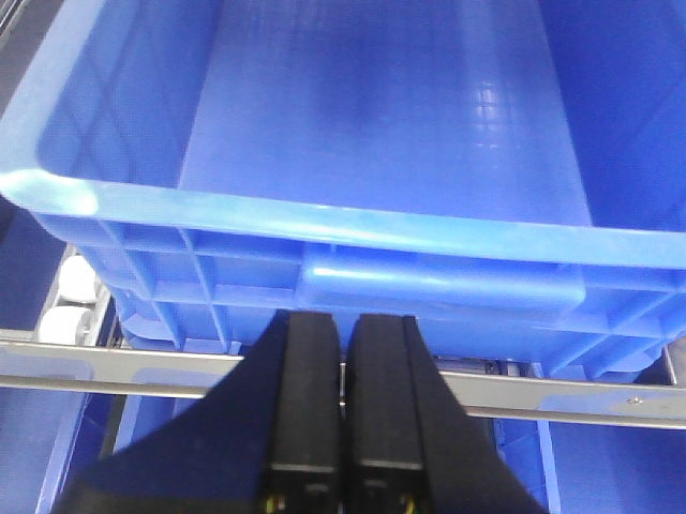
What's the z-distance of point (64, 474) from the camera? Answer in centimetres. Reply in plain English.

59.7 cm.

What's the z-distance of point (479, 383) from the camera? Answer in centimetres. Reply in plain English.

32.5 cm.

What's the z-distance of point (490, 43) from the camera? Answer in centimetres. Reply in plain English.

49.3 cm.

What's the z-distance of point (524, 43) from the camera? Answer in centimetres. Reply in plain English.

49.6 cm.

What's the z-distance of point (448, 443) from the camera? Answer in centimetres. Reply in plain English.

7.9 cm.

